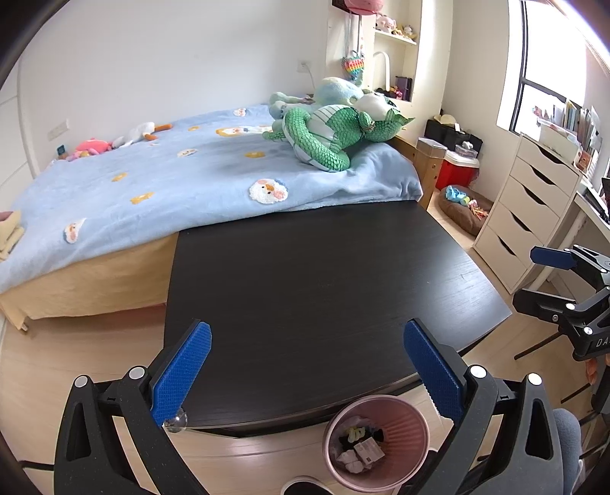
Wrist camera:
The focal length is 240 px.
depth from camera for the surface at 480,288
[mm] 363mm
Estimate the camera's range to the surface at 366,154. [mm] 593mm
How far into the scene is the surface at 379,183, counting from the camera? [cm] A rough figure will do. 56cm
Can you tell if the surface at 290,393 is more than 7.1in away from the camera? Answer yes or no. yes
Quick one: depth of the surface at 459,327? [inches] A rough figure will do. 12in
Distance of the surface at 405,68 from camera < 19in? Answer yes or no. no
